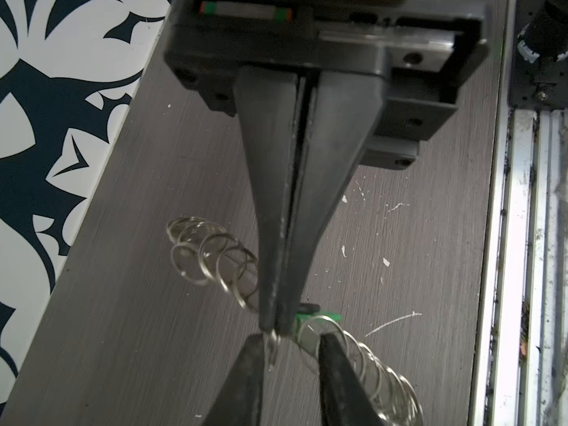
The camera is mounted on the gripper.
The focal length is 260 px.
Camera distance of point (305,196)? 7.9 cm
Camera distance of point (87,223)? 55.5 cm
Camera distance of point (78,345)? 48.9 cm
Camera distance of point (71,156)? 54.8 cm
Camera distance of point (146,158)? 55.0 cm
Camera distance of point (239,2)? 8.0 cm
